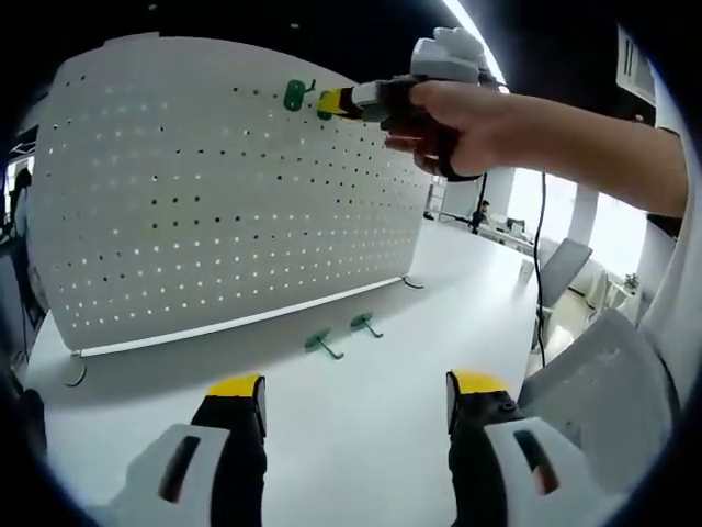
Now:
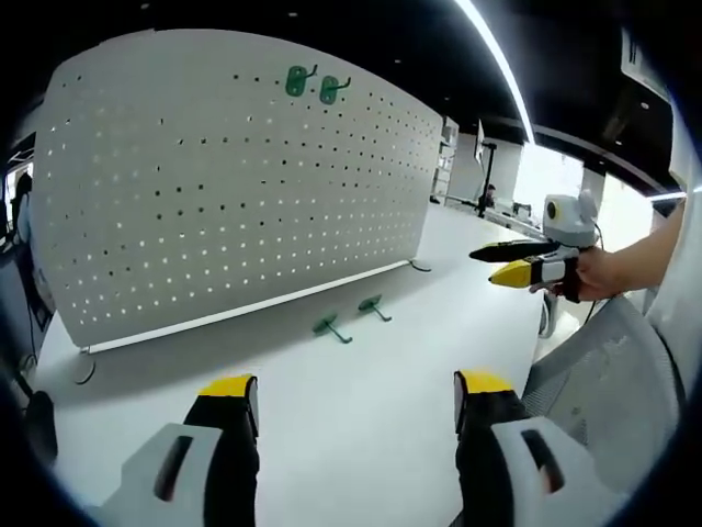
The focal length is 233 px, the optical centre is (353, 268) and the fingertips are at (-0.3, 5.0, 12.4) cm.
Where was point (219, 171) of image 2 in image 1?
[216, 184]
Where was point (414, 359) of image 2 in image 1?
[406, 374]
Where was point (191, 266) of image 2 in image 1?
[185, 276]
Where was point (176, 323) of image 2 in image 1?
[168, 333]
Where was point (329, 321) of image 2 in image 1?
[321, 337]
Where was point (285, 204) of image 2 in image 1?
[279, 219]
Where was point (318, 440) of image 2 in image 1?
[311, 453]
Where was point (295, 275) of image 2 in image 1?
[288, 289]
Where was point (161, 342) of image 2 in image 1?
[153, 350]
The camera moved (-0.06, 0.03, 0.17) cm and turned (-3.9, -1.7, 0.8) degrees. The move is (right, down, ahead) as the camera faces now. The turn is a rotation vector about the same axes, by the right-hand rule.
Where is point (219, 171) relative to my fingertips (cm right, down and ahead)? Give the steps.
Match in image 1: (216, 184)
Lens distortion: too large to triangulate
Estimated depth ~ 20.9 cm
Right of the camera ~ -14.7 cm
Down from the camera ~ -10.6 cm
Offset = (right, down, depth) - fingertips = (-14.7, -10.6, 20.9) - (-0.3, 5.0, 12.4) = (-14.4, -15.6, 8.5) cm
Between the fingers? no
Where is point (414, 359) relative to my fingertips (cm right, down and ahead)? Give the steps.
Match in image 1: (406, 374)
Lens distortion: small
With the camera's turn undone = (406, 374) rotated by (3.9, 1.7, -0.8) degrees = (413, 355)
Parallax in y = 355 - 359 = -4 px, too small to triangulate
Estimated depth ~ 27.6 cm
Right of the camera ~ 7.8 cm
Down from the camera ~ 11.7 cm
Offset = (right, down, depth) - fingertips = (7.8, 11.7, 27.6) - (-0.3, 5.0, 12.4) = (8.1, 6.7, 15.2) cm
Between the fingers? no
